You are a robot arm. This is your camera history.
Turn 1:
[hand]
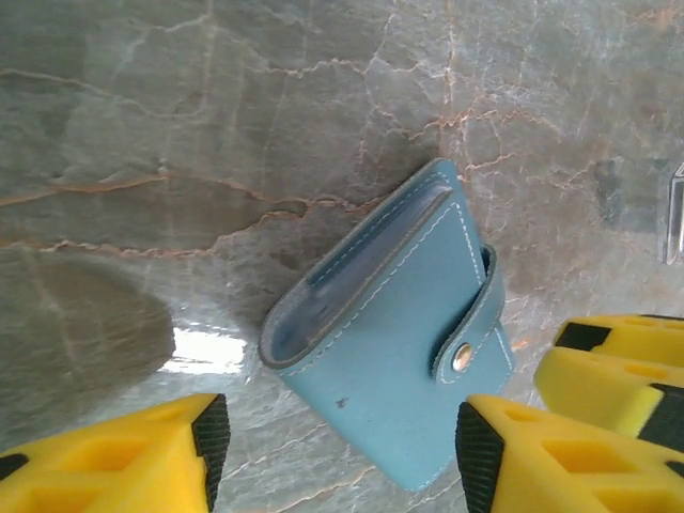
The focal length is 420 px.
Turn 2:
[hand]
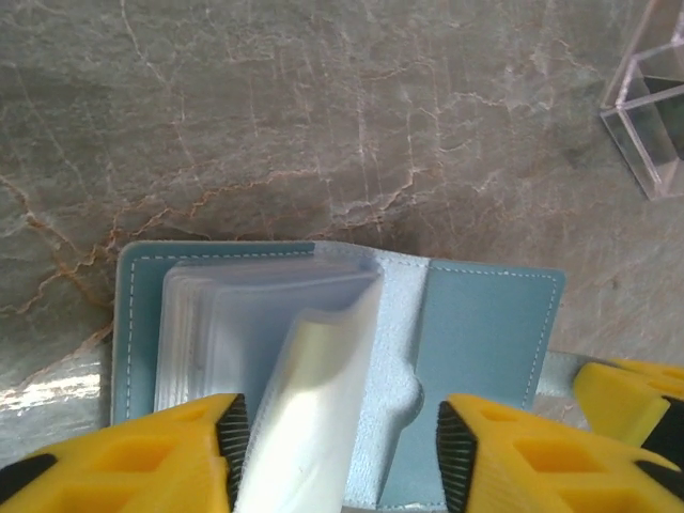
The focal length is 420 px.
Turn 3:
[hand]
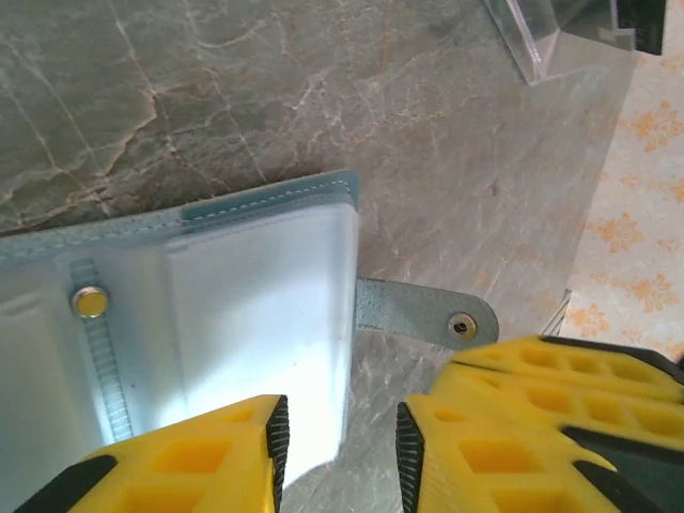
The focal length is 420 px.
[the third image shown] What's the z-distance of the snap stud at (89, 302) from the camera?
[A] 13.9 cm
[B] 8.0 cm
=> [B]
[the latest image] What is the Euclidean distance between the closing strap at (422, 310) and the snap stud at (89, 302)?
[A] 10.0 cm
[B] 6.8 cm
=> [A]
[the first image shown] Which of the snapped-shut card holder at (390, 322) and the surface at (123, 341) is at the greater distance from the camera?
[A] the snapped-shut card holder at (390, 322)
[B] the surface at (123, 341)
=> [A]
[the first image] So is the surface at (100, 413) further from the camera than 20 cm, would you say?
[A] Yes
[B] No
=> [B]
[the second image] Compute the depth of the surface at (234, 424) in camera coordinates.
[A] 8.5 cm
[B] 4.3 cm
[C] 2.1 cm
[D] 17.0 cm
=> [A]
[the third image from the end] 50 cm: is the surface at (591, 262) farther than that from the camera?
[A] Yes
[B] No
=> [B]
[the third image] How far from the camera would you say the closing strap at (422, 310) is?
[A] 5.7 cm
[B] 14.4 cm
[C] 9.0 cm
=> [B]
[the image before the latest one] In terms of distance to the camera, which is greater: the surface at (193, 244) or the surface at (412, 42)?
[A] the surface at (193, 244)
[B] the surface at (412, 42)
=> [B]
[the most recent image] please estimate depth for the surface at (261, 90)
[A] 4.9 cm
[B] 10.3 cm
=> [B]
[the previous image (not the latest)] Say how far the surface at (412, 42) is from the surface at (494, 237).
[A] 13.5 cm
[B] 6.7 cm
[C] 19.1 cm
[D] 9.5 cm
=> [D]
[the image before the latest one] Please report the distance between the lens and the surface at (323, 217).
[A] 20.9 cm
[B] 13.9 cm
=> [B]
